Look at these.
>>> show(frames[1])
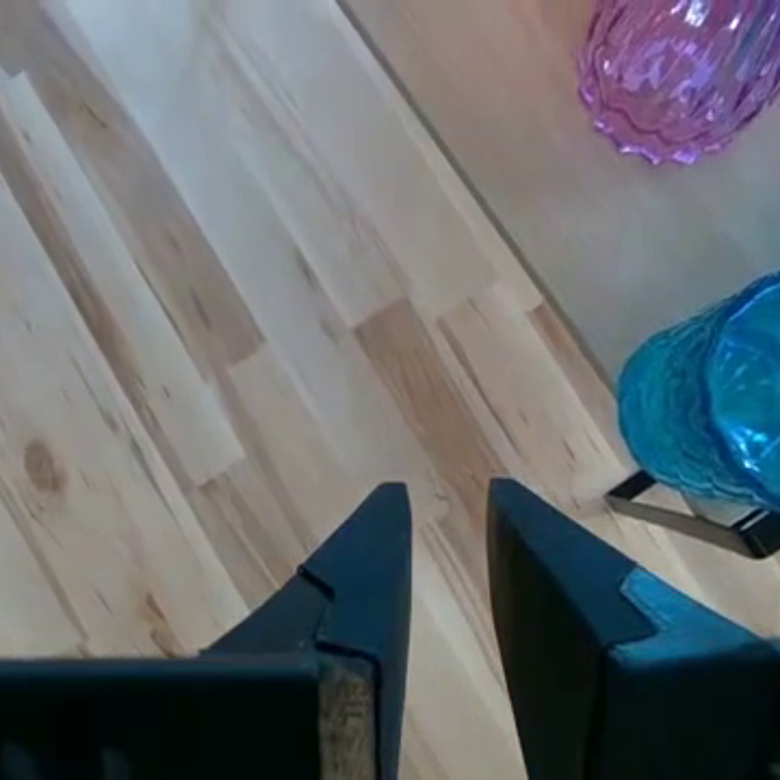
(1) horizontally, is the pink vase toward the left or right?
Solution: Right
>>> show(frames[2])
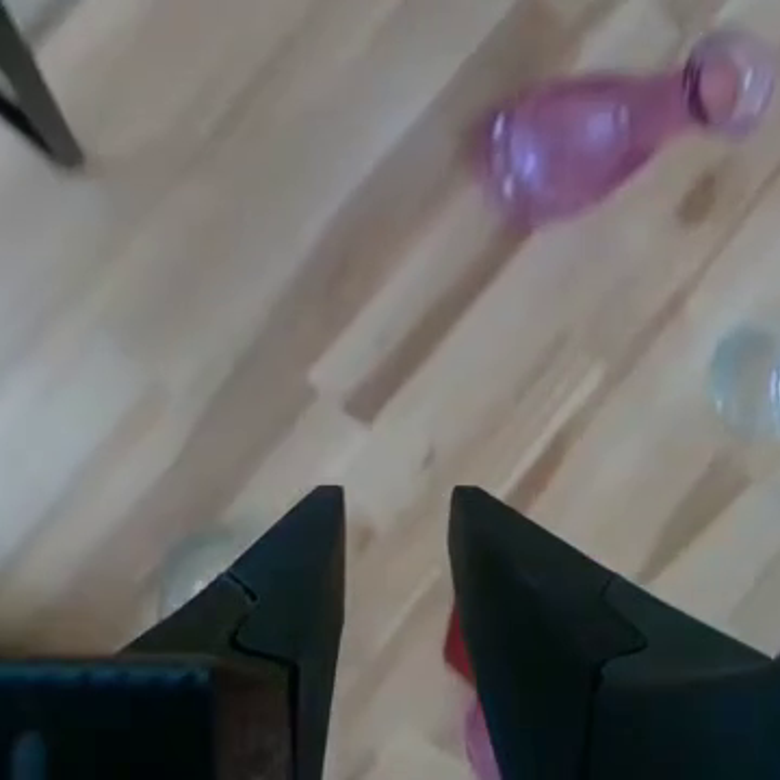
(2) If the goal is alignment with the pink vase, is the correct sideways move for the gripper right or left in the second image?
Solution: Right
